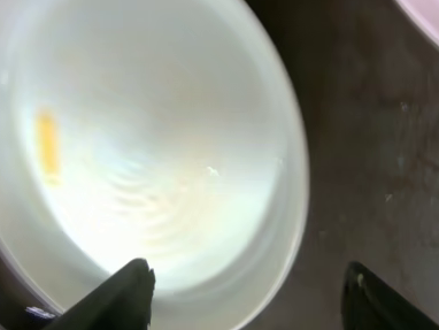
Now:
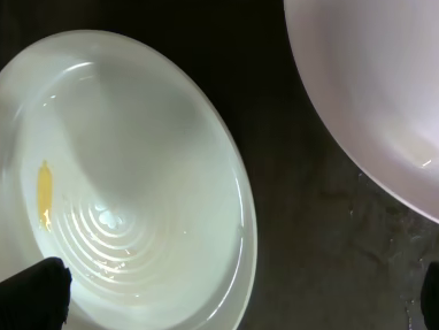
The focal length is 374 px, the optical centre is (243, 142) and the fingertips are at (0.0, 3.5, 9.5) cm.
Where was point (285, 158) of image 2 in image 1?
[333, 59]
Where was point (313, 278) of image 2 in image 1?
[373, 207]
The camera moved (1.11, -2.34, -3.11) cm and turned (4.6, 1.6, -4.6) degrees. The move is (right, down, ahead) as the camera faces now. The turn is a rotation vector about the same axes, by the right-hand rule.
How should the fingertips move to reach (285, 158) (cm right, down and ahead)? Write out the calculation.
Match in image 1: (333, 59)
Lens distortion: small
Corrected for the turn = (333, 59) rotated by (-4.6, -1.6, 4.6) degrees = (326, 97)
Disparity in y = 97 - 158 = -61 px
Pixels from centre = 97 - 142 = -45 px
Depth = (focal length * move down - pixels from centre * move ahead) / disparity = (374 * (-2.34) - (-45) * (-3.11)) / (-61) = (-875.16 - 139.95) / (-61) = -1015.11 / (-61) = 16.6 cm
Right of the camera = (x - centre x) * depth / focal length = (285 - 243) * 16.6 / 374 = 1.9 cm
Down from the camera = (y - centre y) * depth / focal length = (158 - 142) * 16.6 / 374 = 0.7 cm
From the fingertips = (right, down, depth) - fingertips = (1.9, 0.7, 16.6) - (0.0, 3.5, 9.5) = (1.9, -2.8, 7.1) cm
Between the fingers? no
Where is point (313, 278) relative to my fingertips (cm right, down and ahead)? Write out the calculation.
Match in image 1: (373, 207)
Lens distortion: small
Corrected for the turn = (373, 207) rotated by (-4.6, -1.6, 4.6) degrees = (357, 248)
Disparity in x = 357 - 313 = 44 px
Pixels from centre = 357 - 243 = 114 px
Depth = (focal length * move right - pixels from centre * move ahead) / disparity = (374 * 1.11 - 114 * (-3.11)) / 44 = (415.14 - (-354.54)) / 44 = 769.68 / 44 = 17.5 cm
Right of the camera = (x - centre x) * depth / focal length = (313 - 243) * 17.5 / 374 = 3.3 cm
Down from the camera = (y - centre y) * depth / focal length = (278 - 142) * 17.5 / 374 = 6.4 cm
From the fingertips = (right, down, depth) - fingertips = (3.3, 6.4, 17.5) - (0.0, 3.5, 9.5) = (3.3, 2.9, 8.0) cm
Between the fingers? no
